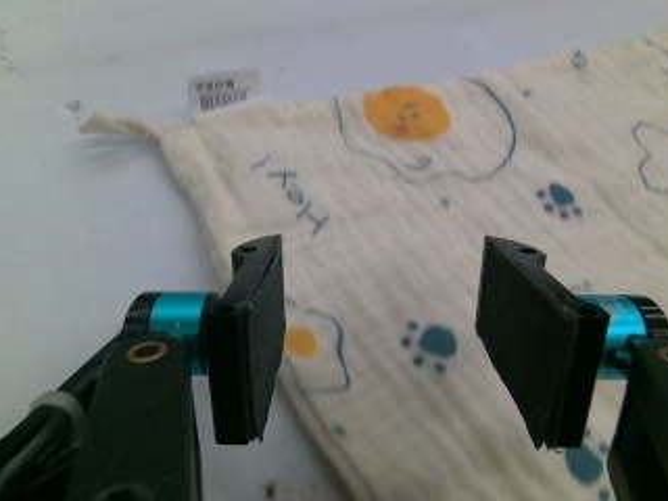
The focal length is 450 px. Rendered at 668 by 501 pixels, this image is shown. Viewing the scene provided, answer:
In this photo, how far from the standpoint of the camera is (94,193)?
152 mm

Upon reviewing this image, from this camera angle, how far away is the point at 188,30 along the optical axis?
0.694 ft

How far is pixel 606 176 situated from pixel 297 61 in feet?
0.465

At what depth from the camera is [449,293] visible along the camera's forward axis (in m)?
0.144

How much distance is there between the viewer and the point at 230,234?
148 millimetres

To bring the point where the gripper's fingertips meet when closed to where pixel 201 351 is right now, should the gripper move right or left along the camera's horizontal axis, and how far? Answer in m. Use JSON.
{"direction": "left", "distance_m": 0.032}

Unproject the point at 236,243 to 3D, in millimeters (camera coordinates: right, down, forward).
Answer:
(-31, -2, 146)

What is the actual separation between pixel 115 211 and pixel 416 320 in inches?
4.06

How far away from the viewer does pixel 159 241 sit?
5.67 inches

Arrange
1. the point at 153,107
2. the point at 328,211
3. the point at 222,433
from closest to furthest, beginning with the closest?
the point at 222,433, the point at 328,211, the point at 153,107

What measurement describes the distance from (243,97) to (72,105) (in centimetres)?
6.6

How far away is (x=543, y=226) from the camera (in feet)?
0.539

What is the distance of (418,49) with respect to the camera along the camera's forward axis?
22.2 centimetres

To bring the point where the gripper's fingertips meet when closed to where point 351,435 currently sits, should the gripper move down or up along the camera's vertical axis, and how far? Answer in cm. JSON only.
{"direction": "down", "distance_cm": 4.0}

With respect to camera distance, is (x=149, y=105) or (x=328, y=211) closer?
(x=328, y=211)

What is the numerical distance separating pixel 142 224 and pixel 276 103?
7.6 centimetres

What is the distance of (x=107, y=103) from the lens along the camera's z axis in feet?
0.584

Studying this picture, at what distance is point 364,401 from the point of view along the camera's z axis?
0.400 feet

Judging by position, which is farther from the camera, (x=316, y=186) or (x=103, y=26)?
(x=103, y=26)

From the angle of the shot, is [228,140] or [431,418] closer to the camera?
[431,418]

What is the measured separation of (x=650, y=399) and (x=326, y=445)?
7.6cm

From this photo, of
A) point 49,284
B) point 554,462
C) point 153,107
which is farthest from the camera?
point 153,107

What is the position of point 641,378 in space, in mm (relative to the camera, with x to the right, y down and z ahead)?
(44, 19, 64)

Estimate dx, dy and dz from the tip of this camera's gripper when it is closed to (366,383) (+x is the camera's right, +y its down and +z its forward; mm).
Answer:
(-2, 29, 11)

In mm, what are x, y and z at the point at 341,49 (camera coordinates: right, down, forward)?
(4, -96, 215)

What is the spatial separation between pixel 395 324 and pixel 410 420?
28 millimetres

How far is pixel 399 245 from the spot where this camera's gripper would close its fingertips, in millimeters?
42
